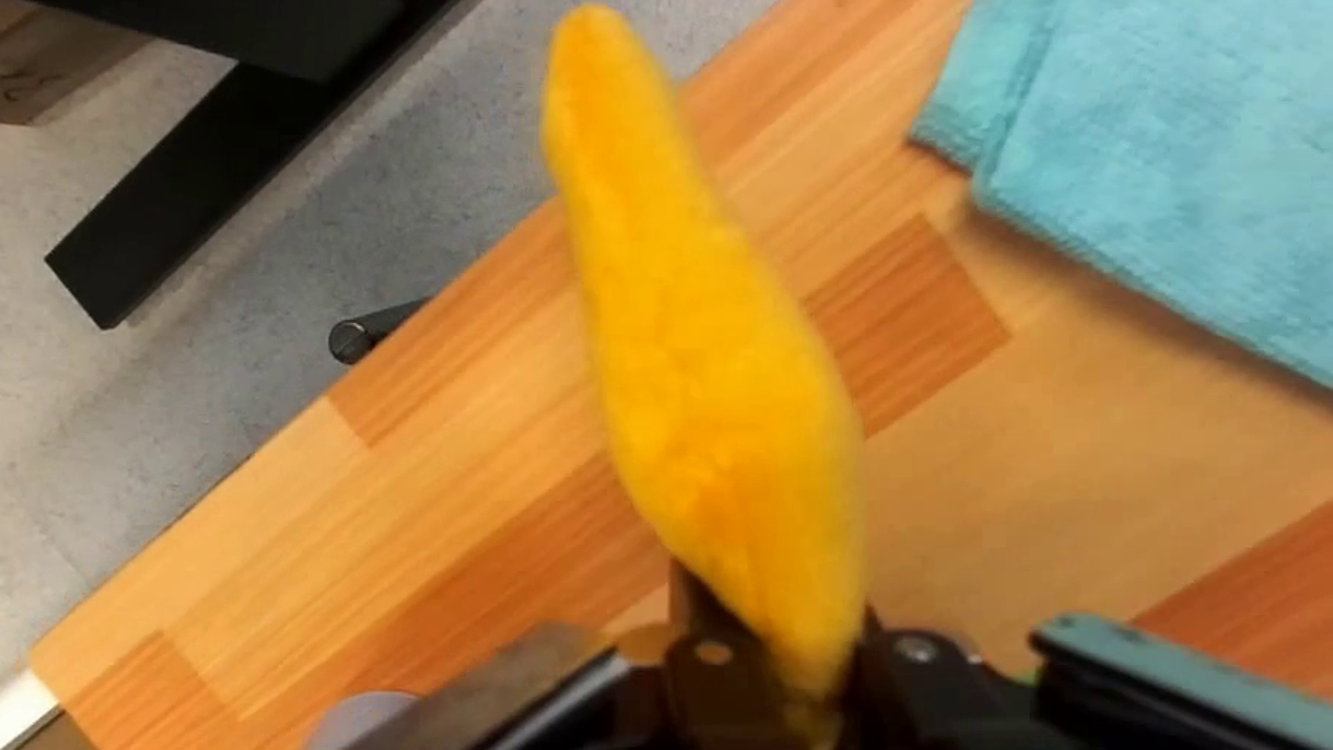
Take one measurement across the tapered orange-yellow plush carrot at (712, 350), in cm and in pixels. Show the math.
True size ≈ 3.0 cm
Edge pixels: (603, 409), (798, 305)
Size in pixels = √((798 - 603)² + (409 - 305)²) = 221 px
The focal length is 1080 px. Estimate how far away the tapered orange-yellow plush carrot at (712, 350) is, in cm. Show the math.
Depth = focal length × true size / size in pixels = 1080 × 3.0 / 221 = 14.7 cm
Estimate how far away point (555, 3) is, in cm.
75.4
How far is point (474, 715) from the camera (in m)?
0.115
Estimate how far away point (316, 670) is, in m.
0.250
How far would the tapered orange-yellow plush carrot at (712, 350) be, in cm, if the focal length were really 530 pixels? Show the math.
Depth = focal length × true size / size in pixels = 530 × 3.0 / 221 = 7.2 cm
